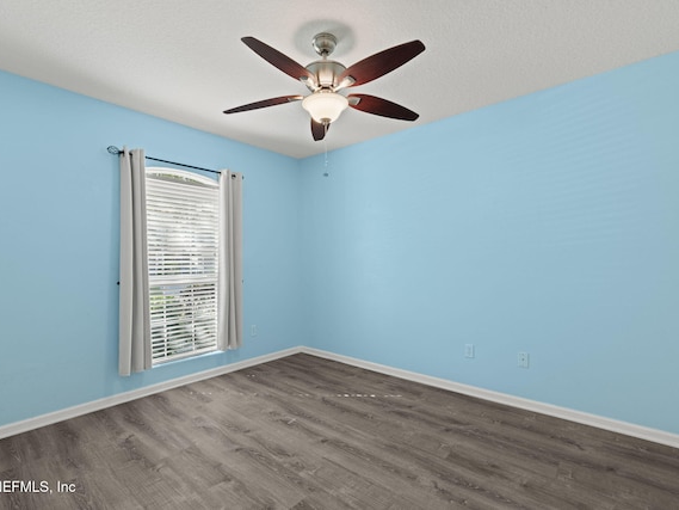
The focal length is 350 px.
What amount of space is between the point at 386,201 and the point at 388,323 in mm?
1388

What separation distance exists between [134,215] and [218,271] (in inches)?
43.3

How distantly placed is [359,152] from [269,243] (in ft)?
5.29

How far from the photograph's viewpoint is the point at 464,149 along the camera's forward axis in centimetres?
343

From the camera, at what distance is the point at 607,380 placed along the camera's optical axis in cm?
271

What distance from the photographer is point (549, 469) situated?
218cm

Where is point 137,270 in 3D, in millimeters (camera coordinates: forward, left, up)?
(3094, 1841, -141)

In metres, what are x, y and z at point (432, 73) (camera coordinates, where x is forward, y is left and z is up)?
(2.67, -0.70, 1.38)

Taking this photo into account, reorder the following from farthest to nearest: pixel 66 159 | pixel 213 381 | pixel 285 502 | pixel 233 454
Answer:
pixel 213 381, pixel 66 159, pixel 233 454, pixel 285 502

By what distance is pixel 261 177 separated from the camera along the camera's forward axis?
4.39m

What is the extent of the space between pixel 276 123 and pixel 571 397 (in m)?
3.60

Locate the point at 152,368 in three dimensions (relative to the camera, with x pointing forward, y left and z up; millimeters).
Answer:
(3290, 1816, -1096)

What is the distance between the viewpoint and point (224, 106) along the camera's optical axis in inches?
125

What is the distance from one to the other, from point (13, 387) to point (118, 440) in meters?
0.91

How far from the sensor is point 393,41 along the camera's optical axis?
227cm

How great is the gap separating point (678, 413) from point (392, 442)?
196 centimetres

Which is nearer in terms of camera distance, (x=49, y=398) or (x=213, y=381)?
(x=49, y=398)

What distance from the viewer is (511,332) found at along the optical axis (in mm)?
3153

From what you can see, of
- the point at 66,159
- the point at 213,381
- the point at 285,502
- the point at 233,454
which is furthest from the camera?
the point at 213,381

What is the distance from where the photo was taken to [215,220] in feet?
12.8

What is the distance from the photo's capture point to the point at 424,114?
3421 millimetres

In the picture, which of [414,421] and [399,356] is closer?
[414,421]

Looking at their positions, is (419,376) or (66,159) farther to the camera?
(419,376)
